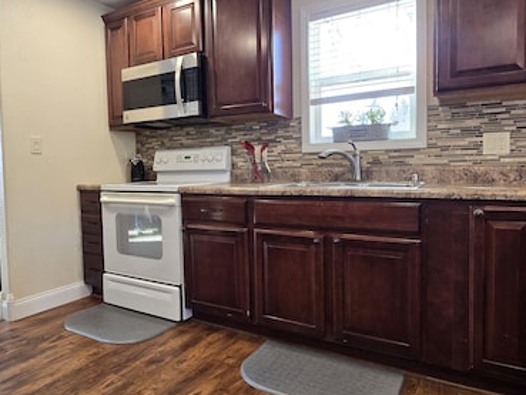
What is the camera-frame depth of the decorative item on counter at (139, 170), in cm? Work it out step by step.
Opposite edges: (137, 154), (138, 181)
True size parallel to the image plane ≈ 22.7 cm
Size in pixels = √((138 - 137)² + (181 - 154)²) = 27 px
Focal length ≈ 400 px
Distance = focal length × true size / size in pixels = 400 × 22.7 / 27 = 336.3 cm
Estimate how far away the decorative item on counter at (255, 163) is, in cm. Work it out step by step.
Opposite edges: (252, 142), (252, 180)
True size parallel to the image plane ≈ 26.1 cm
Size in pixels = 180 - 142 = 38 px
Distance = focal length × true size / size in pixels = 400 × 26.1 / 38 = 274.7 cm
